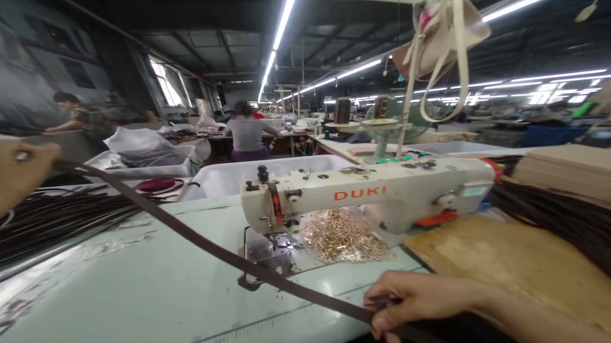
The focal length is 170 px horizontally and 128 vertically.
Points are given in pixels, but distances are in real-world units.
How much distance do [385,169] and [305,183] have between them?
0.585ft

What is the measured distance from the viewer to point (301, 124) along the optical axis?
11.207 feet

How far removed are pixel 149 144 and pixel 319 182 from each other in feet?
5.702

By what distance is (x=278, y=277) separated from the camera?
21.8 cm

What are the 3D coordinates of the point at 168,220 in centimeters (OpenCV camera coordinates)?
(-18.4, 8.8, 23.0)

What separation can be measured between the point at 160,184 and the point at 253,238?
0.711 meters

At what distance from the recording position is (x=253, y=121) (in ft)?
5.192

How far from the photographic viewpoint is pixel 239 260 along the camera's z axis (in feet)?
0.706

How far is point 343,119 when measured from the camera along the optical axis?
0.615 m

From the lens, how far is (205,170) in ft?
3.575

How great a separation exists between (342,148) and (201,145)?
1480 mm

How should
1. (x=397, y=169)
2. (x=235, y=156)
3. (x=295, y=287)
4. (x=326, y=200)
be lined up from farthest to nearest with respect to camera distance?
1. (x=235, y=156)
2. (x=397, y=169)
3. (x=326, y=200)
4. (x=295, y=287)

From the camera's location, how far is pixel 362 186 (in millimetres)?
313

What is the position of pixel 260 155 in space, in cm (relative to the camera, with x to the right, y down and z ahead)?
(-51.0, -24.0, 195.4)

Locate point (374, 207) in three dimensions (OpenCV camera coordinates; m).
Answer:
(0.183, 0.127, 0.455)

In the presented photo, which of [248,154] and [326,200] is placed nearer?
[326,200]

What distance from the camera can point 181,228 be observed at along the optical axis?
22.6cm

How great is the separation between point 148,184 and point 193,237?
83.0 centimetres

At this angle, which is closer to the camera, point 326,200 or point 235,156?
point 326,200

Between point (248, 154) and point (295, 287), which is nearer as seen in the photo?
point (295, 287)

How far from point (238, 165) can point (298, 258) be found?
104.4 centimetres

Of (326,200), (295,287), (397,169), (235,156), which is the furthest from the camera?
(235,156)

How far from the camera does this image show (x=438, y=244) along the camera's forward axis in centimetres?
36.8
